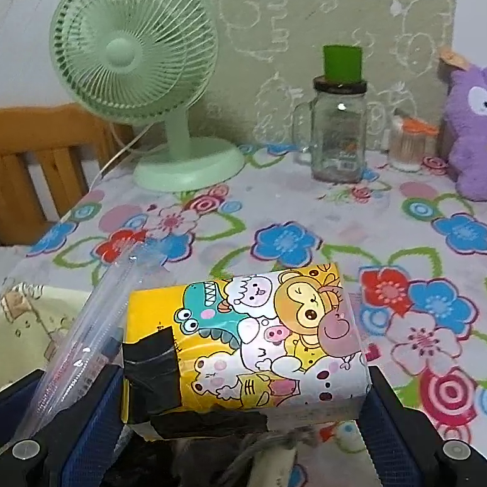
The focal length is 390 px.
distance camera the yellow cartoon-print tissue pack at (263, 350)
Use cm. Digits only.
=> 11
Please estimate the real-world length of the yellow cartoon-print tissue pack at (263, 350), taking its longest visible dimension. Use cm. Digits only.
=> 7
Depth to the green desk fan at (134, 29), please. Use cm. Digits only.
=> 36
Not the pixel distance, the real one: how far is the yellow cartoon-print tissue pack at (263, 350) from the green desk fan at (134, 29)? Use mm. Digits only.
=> 398
